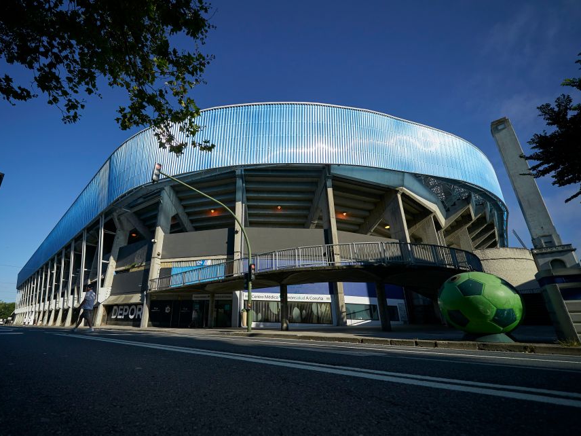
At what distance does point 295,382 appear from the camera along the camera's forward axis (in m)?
2.26

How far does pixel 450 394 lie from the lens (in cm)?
182

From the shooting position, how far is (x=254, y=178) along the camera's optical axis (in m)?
22.4

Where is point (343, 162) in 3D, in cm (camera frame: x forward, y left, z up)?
(2140, -398, 417)

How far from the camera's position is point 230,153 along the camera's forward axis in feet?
71.1

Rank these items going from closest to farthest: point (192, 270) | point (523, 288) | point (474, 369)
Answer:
point (474, 369) < point (192, 270) < point (523, 288)

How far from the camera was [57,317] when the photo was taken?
135 ft

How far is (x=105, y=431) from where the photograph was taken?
1.21 metres

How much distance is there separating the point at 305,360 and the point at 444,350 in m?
3.70

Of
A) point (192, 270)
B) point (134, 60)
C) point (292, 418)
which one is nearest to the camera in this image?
point (292, 418)

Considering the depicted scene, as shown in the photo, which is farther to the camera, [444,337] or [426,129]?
[426,129]

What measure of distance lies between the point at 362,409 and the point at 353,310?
22725 millimetres

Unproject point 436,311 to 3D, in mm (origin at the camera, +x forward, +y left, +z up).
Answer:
(21871, -11156, -7128)

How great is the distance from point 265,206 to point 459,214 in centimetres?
1956

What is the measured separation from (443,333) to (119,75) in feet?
45.1

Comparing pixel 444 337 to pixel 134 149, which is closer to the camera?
pixel 444 337

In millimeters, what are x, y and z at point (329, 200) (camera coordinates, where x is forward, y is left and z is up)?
(21133, -2871, 1344)

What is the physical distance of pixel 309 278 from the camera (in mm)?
15555

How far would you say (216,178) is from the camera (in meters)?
22.5

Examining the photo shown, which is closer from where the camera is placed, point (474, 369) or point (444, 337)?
point (474, 369)

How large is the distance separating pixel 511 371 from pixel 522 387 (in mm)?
1065

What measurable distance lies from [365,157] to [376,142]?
1824 millimetres

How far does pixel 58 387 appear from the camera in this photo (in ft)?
6.73
